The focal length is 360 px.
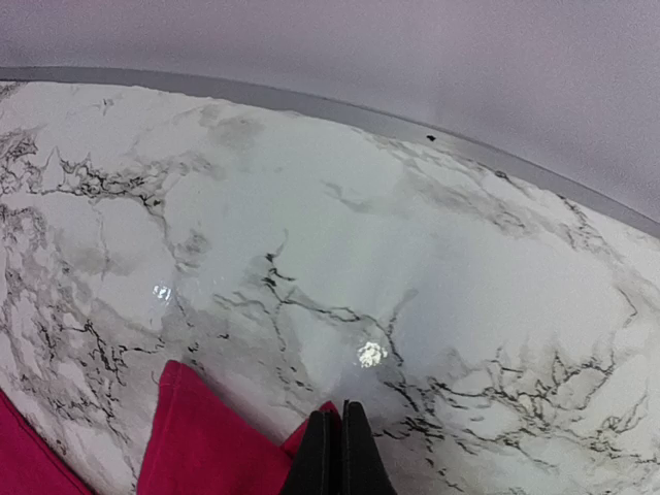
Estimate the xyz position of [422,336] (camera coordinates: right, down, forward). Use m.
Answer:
(0.035, 0.032, 0.119)

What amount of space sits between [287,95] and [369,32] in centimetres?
6.1

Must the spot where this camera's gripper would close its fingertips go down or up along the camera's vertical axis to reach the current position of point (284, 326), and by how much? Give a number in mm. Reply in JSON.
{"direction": "up", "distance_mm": 22}

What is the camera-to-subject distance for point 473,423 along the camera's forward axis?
0.105 meters

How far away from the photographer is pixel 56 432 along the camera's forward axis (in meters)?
0.116

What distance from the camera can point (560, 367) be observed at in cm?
10.7

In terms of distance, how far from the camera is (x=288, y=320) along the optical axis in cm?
12.7

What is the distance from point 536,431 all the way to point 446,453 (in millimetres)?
35

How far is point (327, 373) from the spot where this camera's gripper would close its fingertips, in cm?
2.6

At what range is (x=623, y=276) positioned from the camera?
115mm

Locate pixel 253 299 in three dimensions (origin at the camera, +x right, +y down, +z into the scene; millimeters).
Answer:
(-26, 21, 132)

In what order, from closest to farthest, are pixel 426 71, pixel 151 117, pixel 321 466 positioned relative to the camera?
1. pixel 321 466
2. pixel 426 71
3. pixel 151 117

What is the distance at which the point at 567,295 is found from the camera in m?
0.117

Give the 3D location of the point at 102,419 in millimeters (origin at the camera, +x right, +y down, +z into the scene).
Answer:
(-93, 73, 118)

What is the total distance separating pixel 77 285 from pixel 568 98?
23.3cm

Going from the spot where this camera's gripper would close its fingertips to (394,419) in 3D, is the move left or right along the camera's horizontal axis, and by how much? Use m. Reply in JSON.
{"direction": "right", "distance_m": 0.023}

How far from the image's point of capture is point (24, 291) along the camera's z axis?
14.8 centimetres

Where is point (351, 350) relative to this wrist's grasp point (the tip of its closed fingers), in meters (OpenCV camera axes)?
(0.009, -0.015, 0.027)

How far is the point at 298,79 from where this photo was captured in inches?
6.82

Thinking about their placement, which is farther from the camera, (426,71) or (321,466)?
(426,71)

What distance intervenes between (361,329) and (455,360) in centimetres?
3.5

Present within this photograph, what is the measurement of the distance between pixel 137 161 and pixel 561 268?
0.681 feet

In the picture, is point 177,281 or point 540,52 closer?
point 540,52

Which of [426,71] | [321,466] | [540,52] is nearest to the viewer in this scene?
[321,466]

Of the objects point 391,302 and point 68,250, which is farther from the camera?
point 68,250

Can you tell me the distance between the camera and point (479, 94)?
13.3 centimetres

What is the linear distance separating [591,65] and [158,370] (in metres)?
0.202
